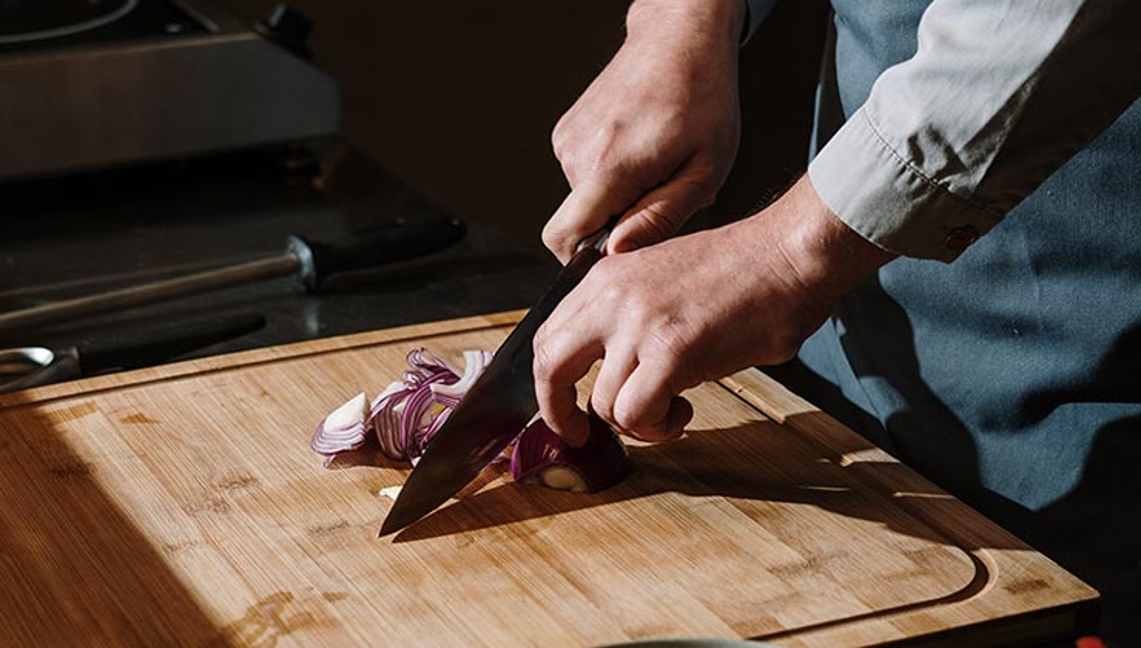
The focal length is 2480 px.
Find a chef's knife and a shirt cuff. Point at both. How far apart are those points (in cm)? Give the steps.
Chef's knife: at (486, 406), depth ≈ 113.9 cm
Shirt cuff: at (893, 196), depth ≈ 105.0 cm
Offset in the image plane ≈ 19.8 cm
Depth offset = 113.9 − 105.0 = 8.9 cm
Total distance = √(offset in the image plane² + depth offset²) = √(19.8² + 8.9²) = 21.7 cm
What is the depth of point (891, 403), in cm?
127.0
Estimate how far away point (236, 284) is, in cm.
136.4
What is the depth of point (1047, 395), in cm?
120.3
